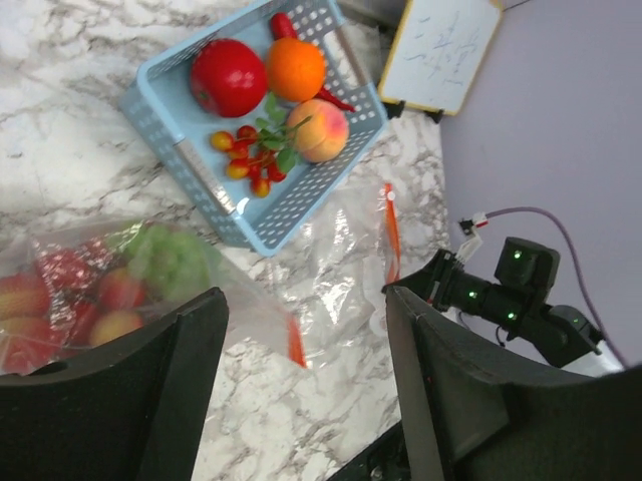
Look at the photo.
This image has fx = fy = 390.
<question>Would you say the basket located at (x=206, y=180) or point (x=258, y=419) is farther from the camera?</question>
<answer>It would be point (x=258, y=419).</answer>
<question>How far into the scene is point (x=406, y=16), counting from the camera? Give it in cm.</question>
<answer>Roughly 59.1 centimeters from the viewpoint.</answer>
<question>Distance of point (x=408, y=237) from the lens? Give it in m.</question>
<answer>It's roughly 0.751 meters from the lens.</answer>
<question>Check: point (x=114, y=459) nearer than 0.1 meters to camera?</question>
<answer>Yes.</answer>
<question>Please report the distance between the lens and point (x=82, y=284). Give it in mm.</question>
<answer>About 276 millimeters.</answer>
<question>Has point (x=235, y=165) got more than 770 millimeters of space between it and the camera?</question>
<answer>No.</answer>
